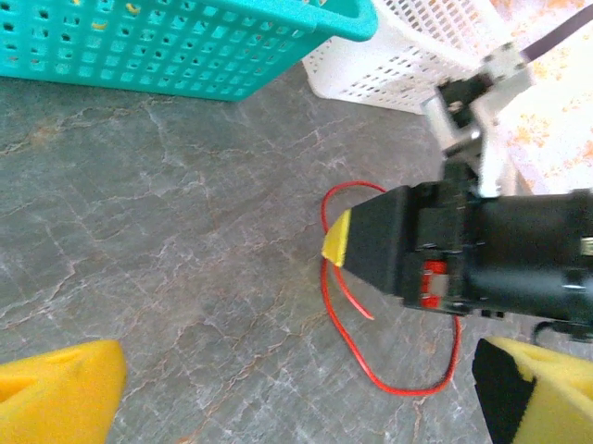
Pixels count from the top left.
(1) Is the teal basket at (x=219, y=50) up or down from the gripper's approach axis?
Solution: up
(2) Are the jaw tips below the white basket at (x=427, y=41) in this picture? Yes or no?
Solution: Yes.
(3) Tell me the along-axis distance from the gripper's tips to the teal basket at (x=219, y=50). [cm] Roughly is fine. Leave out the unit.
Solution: 15
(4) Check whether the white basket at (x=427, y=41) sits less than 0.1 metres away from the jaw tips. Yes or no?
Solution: No.
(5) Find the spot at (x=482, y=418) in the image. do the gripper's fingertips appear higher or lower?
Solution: Higher.
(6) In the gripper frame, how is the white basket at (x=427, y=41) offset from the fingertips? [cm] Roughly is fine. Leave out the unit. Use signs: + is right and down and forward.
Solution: [9, -8, 21]
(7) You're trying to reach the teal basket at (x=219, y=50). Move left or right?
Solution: left
